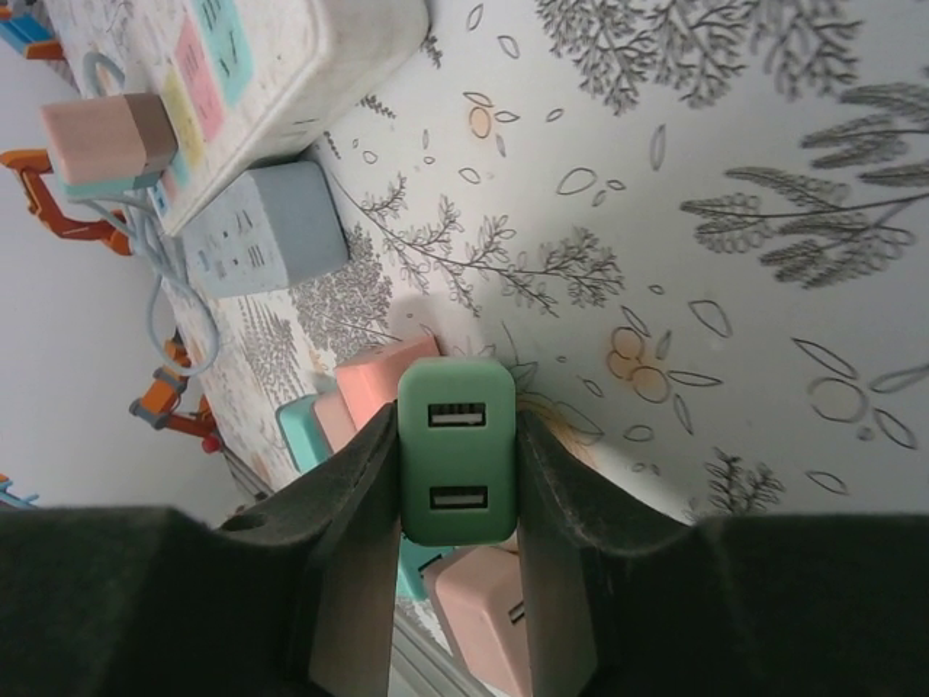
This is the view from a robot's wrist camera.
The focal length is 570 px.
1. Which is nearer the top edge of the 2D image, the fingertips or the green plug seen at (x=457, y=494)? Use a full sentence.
The fingertips are nearer the top of the 2D image than the green plug seen at (x=457, y=494).
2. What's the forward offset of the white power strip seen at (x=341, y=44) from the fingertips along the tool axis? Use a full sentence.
In the gripper's forward direction, the gap from the tips to the white power strip seen at (x=341, y=44) measures 4.5 cm.
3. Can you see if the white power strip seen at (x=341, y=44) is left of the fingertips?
yes
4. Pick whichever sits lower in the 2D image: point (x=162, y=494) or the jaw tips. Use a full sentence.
Point (x=162, y=494) is lower in the 2D image.
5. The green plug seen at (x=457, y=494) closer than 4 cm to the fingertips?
yes
